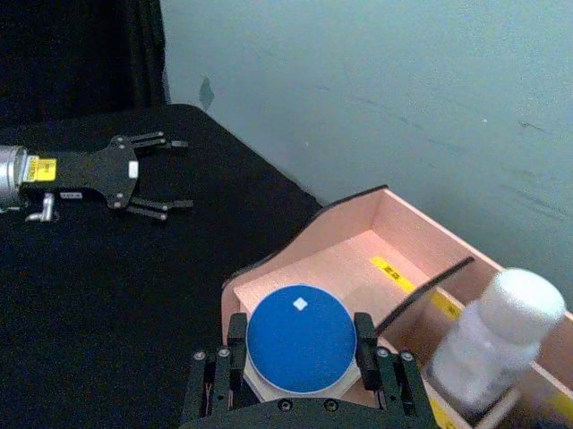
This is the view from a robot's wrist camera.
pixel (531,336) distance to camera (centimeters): 18.7
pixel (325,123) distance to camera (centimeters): 51.1
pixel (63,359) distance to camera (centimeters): 32.3
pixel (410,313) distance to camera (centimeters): 27.0
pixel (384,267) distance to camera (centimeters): 34.5
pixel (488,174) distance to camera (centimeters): 34.9
